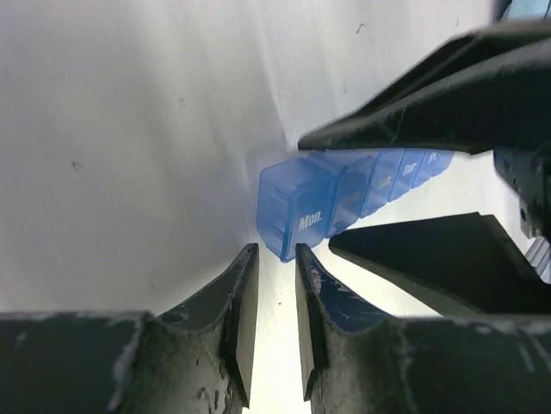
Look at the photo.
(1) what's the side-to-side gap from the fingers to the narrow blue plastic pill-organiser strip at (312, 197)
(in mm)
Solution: Right: 16 mm
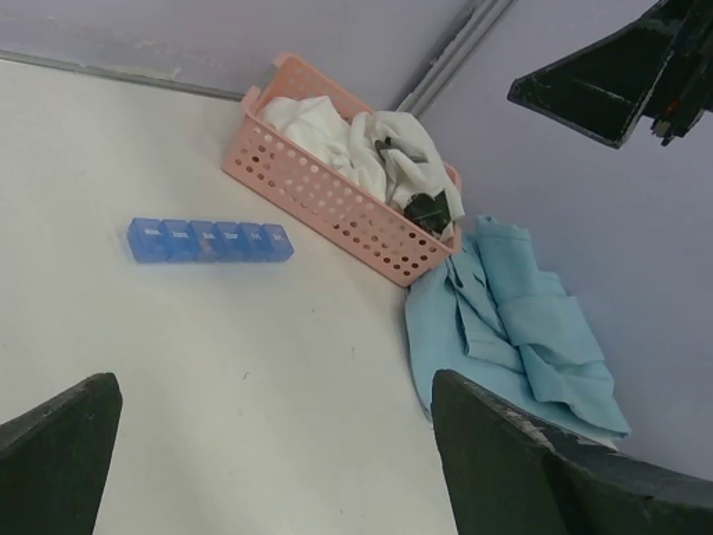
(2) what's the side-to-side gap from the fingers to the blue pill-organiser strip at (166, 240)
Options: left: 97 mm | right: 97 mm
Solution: left: 97 mm
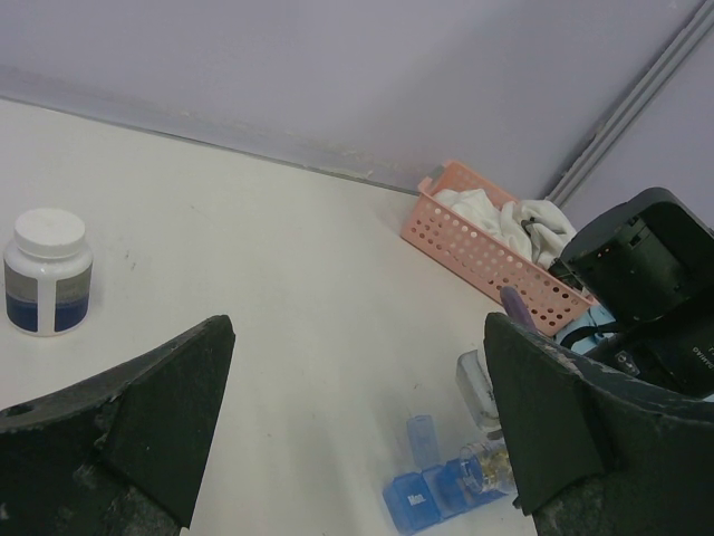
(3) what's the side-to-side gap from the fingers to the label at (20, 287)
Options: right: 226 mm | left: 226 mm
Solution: left: 226 mm
